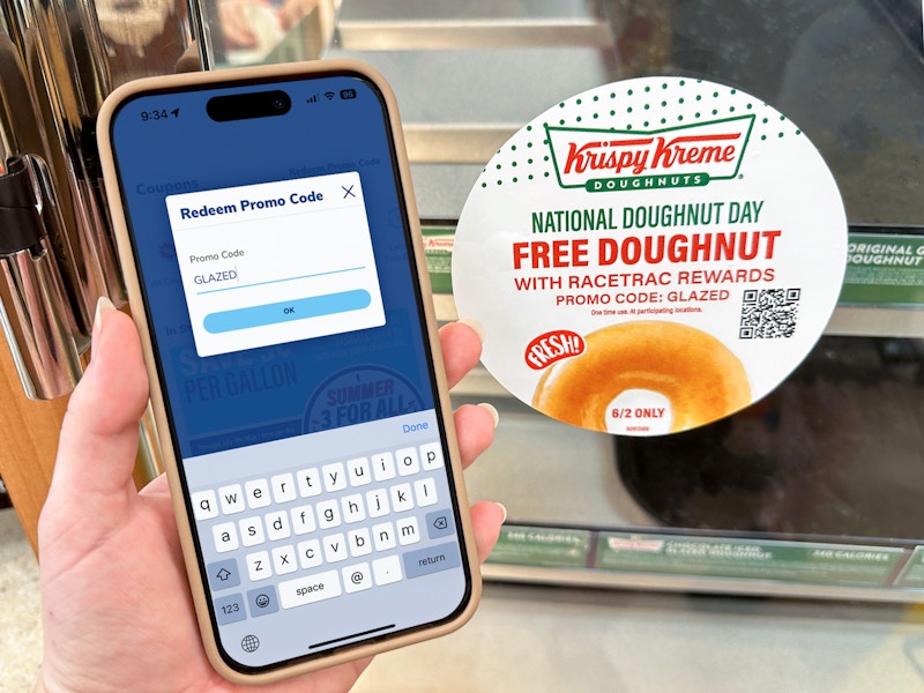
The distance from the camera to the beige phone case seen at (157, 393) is 32 cm.
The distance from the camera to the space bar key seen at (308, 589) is 33 cm.
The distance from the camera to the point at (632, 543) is 39 cm.
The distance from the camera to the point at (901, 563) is 39 cm.
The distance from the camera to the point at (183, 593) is 33 cm.
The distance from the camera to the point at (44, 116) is 30 cm.
